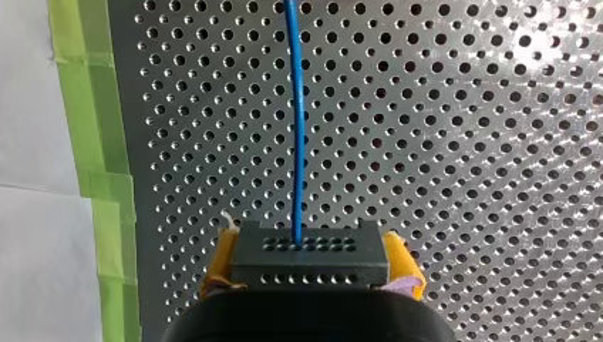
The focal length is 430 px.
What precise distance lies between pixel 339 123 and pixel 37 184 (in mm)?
283

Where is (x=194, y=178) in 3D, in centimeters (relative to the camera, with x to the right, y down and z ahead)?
(-9.7, -0.4, 38.0)

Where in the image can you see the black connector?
[310,252]

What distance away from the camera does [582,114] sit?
0.326m

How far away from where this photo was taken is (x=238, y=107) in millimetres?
350

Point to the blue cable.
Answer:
(296, 120)

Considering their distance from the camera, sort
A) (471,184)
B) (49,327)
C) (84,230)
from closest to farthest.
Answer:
(471,184)
(84,230)
(49,327)

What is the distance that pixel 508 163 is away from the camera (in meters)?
0.344

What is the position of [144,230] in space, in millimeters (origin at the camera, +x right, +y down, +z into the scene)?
(-148, 44, 399)

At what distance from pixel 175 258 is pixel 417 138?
0.815 ft

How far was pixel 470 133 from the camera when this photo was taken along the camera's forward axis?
0.342m

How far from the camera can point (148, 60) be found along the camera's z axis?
345mm

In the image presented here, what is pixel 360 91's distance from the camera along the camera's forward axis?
1.103 ft

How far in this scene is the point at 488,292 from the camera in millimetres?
385

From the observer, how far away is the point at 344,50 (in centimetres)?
33.1

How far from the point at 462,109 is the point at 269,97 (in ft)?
0.498

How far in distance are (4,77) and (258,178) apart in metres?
0.231

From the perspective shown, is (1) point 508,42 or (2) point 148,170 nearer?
(1) point 508,42

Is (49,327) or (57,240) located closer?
(57,240)
